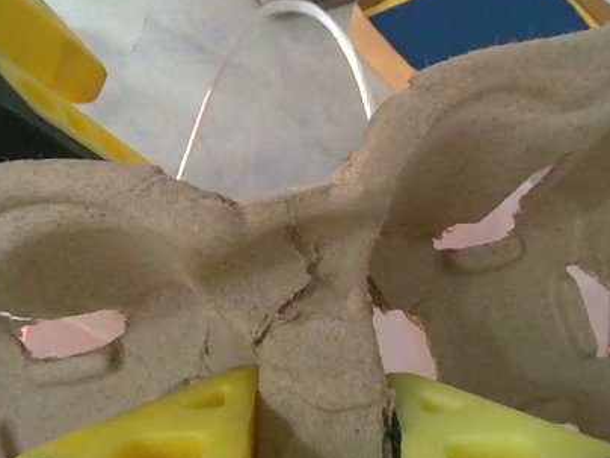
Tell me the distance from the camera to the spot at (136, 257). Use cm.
about 9.4 centimeters
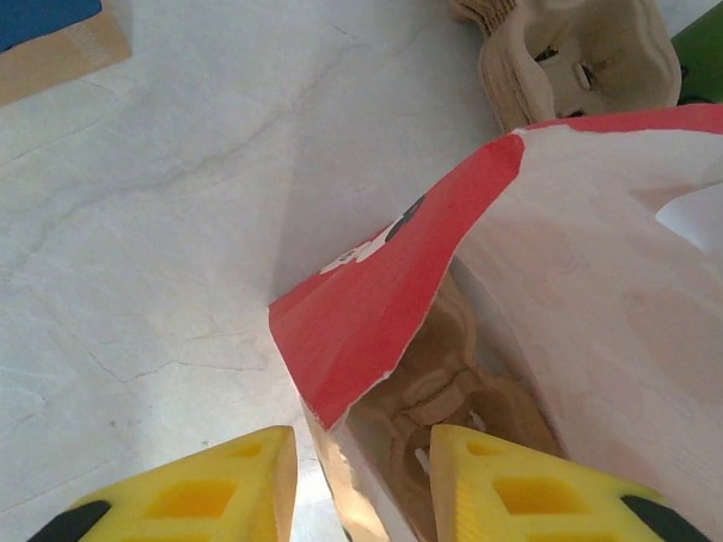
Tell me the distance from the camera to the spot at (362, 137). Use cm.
about 33.7 centimeters
